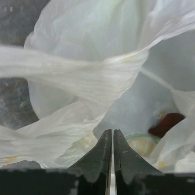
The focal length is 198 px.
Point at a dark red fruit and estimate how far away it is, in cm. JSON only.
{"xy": [167, 124], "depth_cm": 33.3}
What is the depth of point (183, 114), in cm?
37.2
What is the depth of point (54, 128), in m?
0.17
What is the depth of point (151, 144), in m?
0.34
